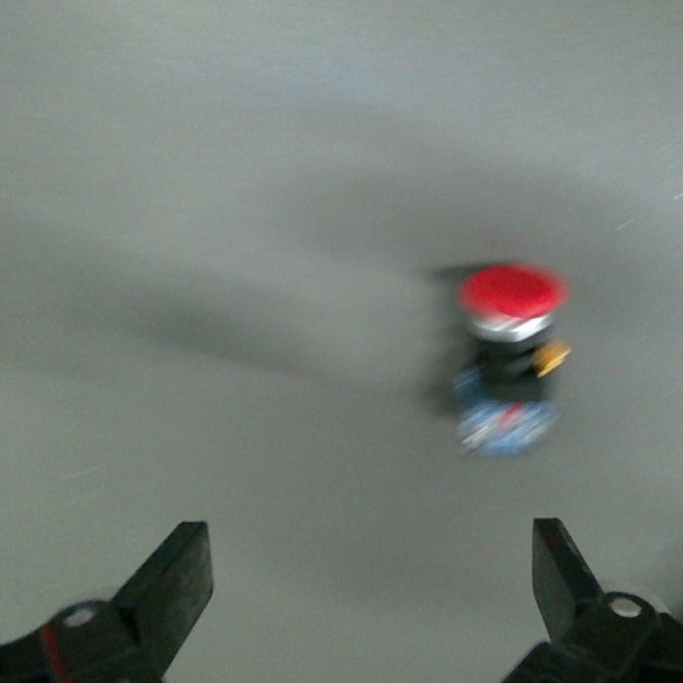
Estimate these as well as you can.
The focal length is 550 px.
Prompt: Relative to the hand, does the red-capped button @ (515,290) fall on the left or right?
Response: Right, judging by the image.

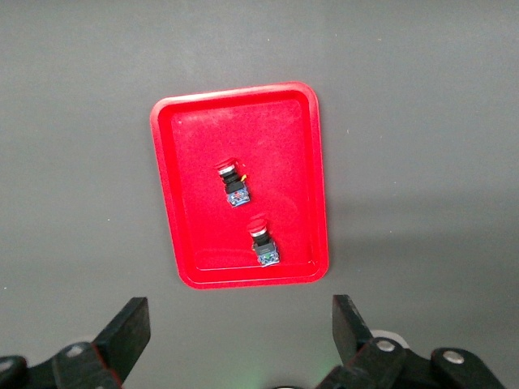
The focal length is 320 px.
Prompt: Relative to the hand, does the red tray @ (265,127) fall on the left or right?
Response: Right, judging by the image.

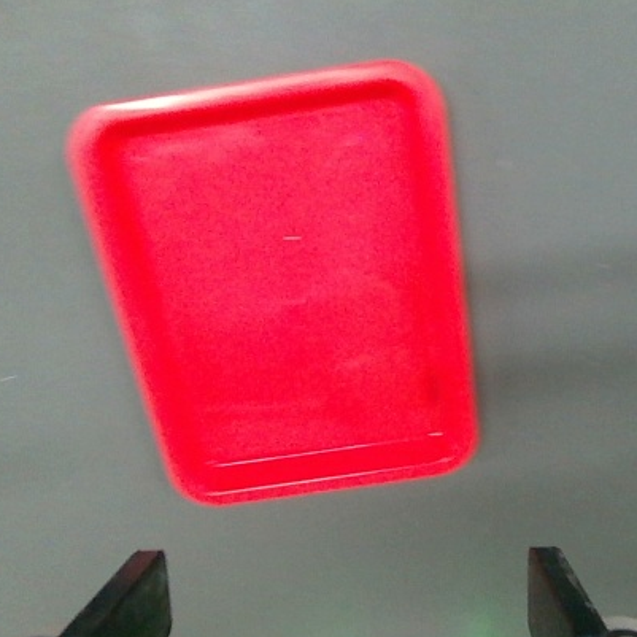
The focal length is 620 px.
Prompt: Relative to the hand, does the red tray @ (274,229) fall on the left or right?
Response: Left, judging by the image.

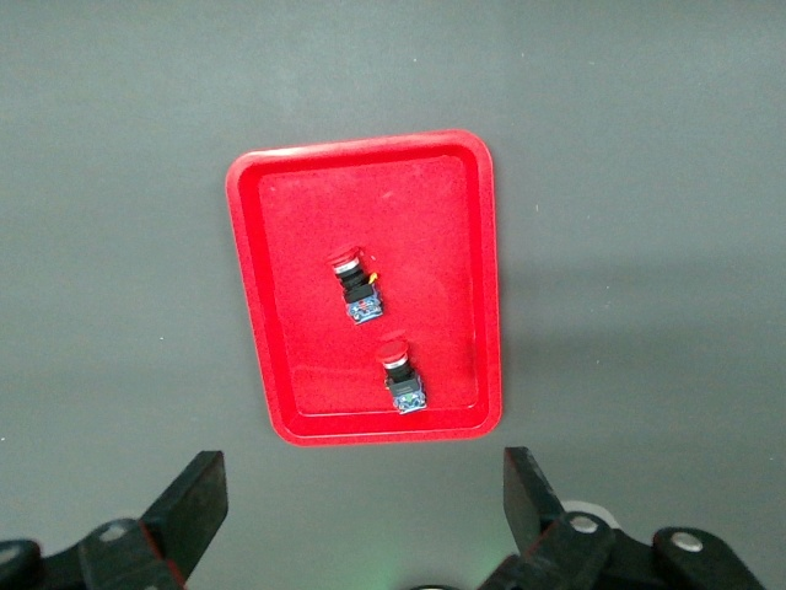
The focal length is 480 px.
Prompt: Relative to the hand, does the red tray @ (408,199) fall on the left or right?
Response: Right, judging by the image.

